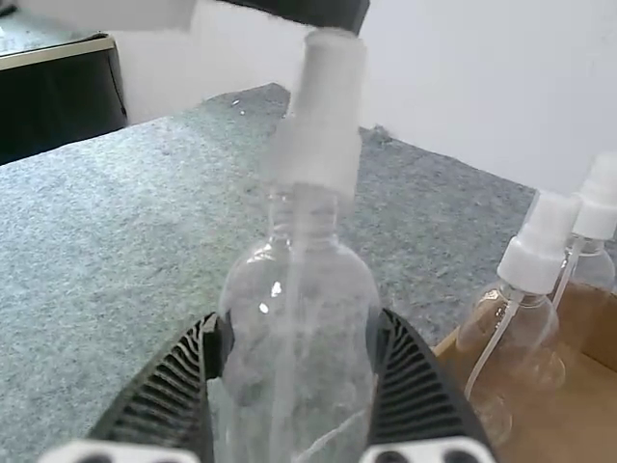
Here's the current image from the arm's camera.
How far is it from the spot at pixel 170,313 over to the spot at pixel 431,273 (cm)? No need to be exact. approx 23 cm
I need to know if the spot at pixel 111,376 is closer than 60 cm to the camera. (Y/N) Y
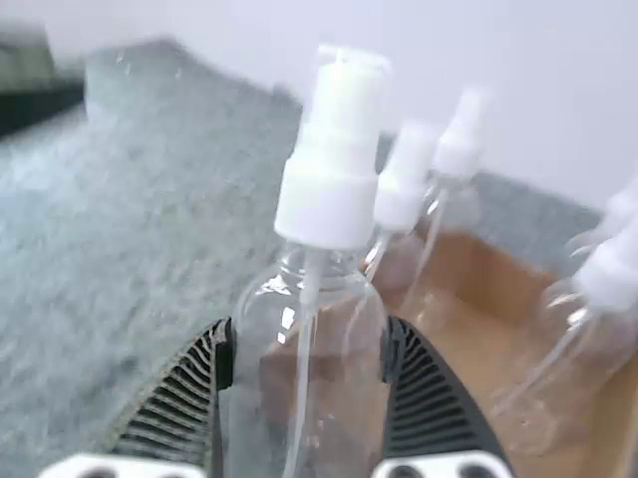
How far is it from the spot at pixel 466,246 over to the spot at pixel 229,380 (cm)? No need to be exact. approx 21 cm
I need to know if the spot at pixel 336,292 is closer than 20 cm to the camera. (Y/N) Y
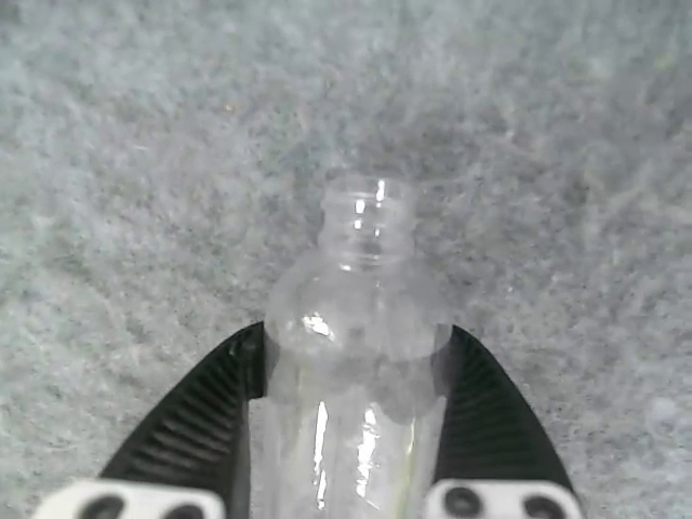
How far is it from the spot at pixel 307,227 over to the held bottle at 362,358 (cm)? No need to be exact. approx 4 cm
I need to know if the spot at pixel 307,227 is closer than 8 cm to the camera. (Y/N) N
